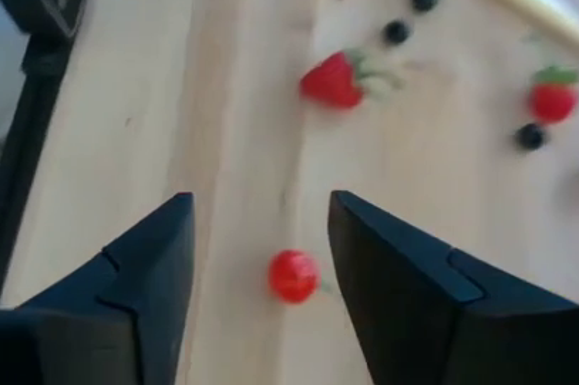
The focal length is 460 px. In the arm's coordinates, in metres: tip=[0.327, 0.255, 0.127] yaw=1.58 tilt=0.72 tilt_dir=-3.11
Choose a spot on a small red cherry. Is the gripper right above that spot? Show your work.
Small red cherry: pixel (295, 272)
Spot straight below the gripper: (253, 266)
Gap right in the image ≈ 0.020 m
Gap up in the image ≈ -0.004 m
Image right, in the arm's axes = (cos(yaw), sin(yaw)) = (cos(1.58), sin(1.58)) = (-0.009, 1.000)
Image up, in the arm's axes = (-sin(yaw), cos(yaw)) = (-1.000, -0.009)
Move = gap right · image right + gap up · image up = 0.020 · (-0.009, 1.000) + (-0.004) · (-1.000, -0.009) = (0.004, 0.020) m
Goal = tip + move = (0.327, 0.255) + (0.004, 0.020) = (0.331, 0.275) m
Distance to move = √(0.004² + 0.020²) = 0.02040 m
Lined up (within 0.02 m)? 0.02040 ≥ 0.02, so no
